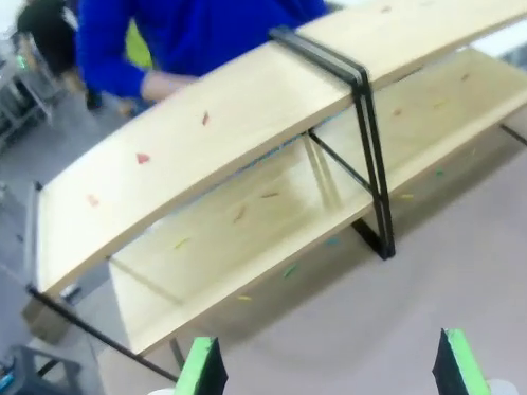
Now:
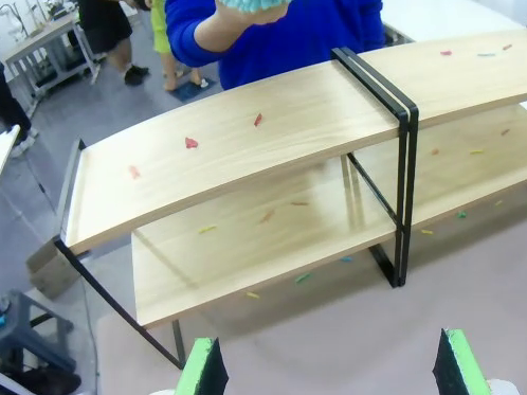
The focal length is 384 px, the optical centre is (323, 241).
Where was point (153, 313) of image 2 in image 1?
[146, 340]
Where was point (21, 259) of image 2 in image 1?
[16, 312]
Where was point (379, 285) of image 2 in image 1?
[369, 261]
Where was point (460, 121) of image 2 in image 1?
[417, 76]
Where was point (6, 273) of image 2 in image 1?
[4, 329]
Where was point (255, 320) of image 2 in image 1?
[252, 322]
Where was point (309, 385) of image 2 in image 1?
[320, 377]
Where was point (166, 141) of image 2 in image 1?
[118, 162]
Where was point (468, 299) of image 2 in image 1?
[462, 254]
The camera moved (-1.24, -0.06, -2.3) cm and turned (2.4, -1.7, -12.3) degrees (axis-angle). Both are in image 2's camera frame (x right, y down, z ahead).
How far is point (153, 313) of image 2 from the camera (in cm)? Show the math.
Match in image 1: (146, 340)
Lens distortion: too large to triangulate
Depth ≈ 50.4 cm
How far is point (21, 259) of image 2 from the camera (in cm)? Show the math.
Match in image 1: (16, 312)
Lens distortion: too large to triangulate
Depth ≈ 194.2 cm
